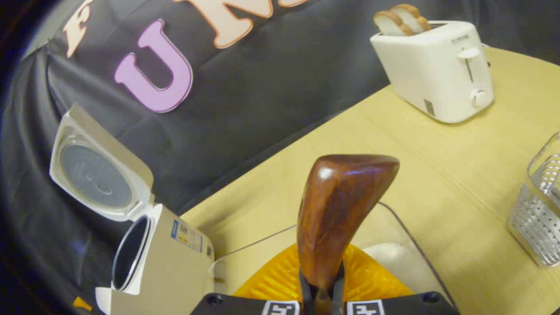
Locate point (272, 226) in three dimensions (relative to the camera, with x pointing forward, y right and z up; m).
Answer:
(0.362, -0.018, -0.138)

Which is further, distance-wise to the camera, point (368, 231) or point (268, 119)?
point (268, 119)

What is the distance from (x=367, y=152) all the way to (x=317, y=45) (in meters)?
0.37

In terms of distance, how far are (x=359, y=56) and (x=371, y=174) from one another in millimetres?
586

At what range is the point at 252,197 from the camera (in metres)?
0.48

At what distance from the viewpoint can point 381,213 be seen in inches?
9.86

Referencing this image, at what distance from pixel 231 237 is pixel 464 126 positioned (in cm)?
49.6

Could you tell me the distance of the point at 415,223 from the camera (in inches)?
8.14

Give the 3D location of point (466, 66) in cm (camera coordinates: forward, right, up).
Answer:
(18.0, 24.0, 14.4)

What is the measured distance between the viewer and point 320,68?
0.54 metres

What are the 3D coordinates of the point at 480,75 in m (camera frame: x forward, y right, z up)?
(0.181, 0.275, 0.137)

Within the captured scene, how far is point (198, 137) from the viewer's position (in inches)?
25.39

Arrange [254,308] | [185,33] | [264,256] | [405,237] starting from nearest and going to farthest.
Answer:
1. [254,308]
2. [405,237]
3. [264,256]
4. [185,33]

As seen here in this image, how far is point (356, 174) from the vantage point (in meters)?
0.07

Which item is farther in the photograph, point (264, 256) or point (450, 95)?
point (264, 256)

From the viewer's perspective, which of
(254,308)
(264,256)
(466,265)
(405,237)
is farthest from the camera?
(264,256)

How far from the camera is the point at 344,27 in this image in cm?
46.8

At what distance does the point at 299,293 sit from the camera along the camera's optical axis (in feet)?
0.26

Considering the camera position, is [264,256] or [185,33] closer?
[264,256]

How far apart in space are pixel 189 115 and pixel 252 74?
0.23 m

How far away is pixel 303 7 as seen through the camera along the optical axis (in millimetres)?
440

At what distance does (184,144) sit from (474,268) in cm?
75.4
